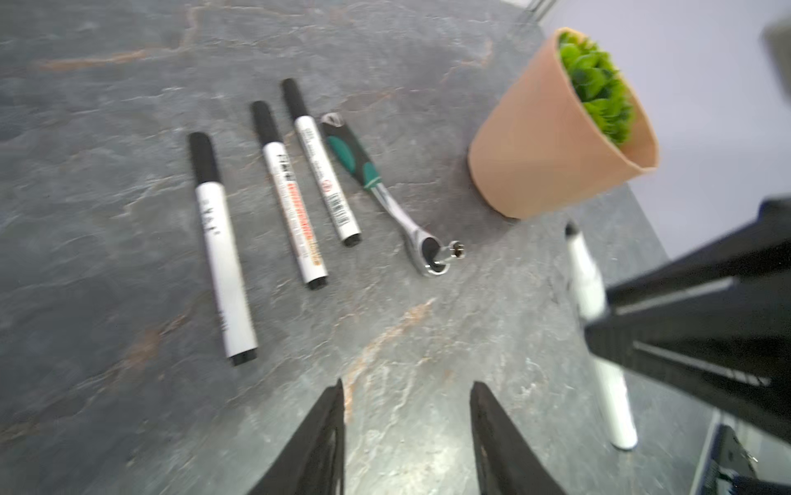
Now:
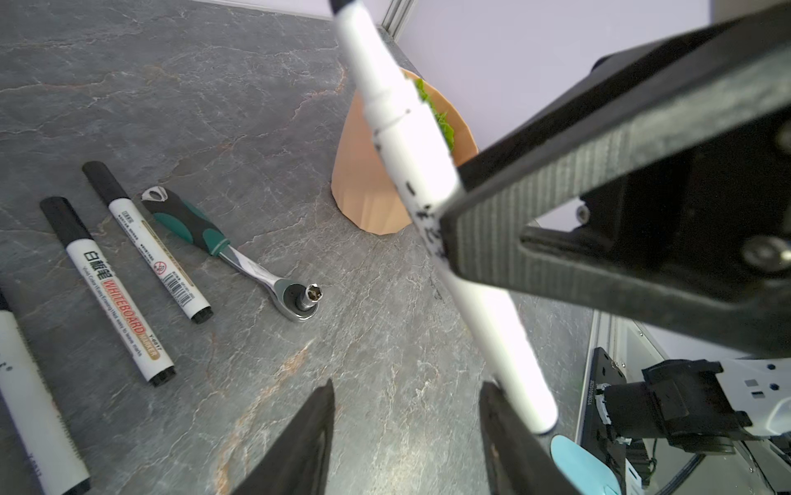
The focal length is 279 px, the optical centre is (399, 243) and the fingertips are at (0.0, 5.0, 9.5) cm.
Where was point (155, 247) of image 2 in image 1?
[326, 166]
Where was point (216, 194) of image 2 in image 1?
[373, 135]
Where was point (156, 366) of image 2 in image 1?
[316, 271]
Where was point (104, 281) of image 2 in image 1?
[288, 183]
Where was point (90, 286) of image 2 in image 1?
[276, 185]
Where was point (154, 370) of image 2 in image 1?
[313, 275]
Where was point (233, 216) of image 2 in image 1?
[383, 159]
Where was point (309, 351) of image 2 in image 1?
[430, 308]
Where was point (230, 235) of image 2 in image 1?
[381, 175]
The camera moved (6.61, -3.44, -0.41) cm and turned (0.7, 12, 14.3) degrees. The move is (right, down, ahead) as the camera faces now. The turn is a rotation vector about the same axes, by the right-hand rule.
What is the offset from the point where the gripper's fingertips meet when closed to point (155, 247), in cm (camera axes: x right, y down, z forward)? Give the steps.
Same point in image 1: (326, 166)
Lens distortion: small
Without the rotation = (326, 166) rotated by (-0.7, -12, -14.3) degrees = (241, 193)
Parallax in x = 241 − 155 = 86 px
Pixels from centre = 241 − 399 = -158 px
Depth = (focal length × move right − pixels from centre × move ahead) ÷ parallax = (279 × 6.61 − (-158) × (-0.41)) ÷ 86 = (1844.19 − 64.78) ÷ 86 = 1779.41 ÷ 86 = 20.7 cm
Right of the camera = (x − centre x) × depth ÷ focal length = (155 − 399) × 20.7 ÷ 279 = -18.1 cm
Down from the camera = (y − centre y) × depth ÷ focal length = (247 − 243) × 20.7 ÷ 279 = 0.3 cm
Offset = (right, down, depth) − fingertips = (-18.1, 0.3, 20.7) − (0.0, 5.0, 9.5) = (-18.1, -4.7, 11.2) cm
Between the fingers? no
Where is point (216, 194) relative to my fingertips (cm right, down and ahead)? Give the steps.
Same point in image 1: (373, 135)
Lens distortion: small
Without the rotation = (373, 135) rotated by (-0.7, -12, -14.3) degrees = (285, 151)
Parallax in x = 285 − 216 = 69 px
Pixels from centre = 285 − 399 = -114 px
Depth = (focal length × move right − pixels from centre × move ahead) ÷ parallax = (279 × 6.61 − (-114) × (-0.41)) ÷ 69 = (1844.19 − 46.74) ÷ 69 = 1797.45 ÷ 69 = 26.1 cm
Right of the camera ≈ -17.1 cm
Down from the camera ≈ -4.3 cm
Offset = (right, down, depth) − fingertips = (-17.1, -4.3, 26.1) − (0.0, 5.0, 9.5) = (-17.1, -9.3, 16.6) cm
Between the fingers? no
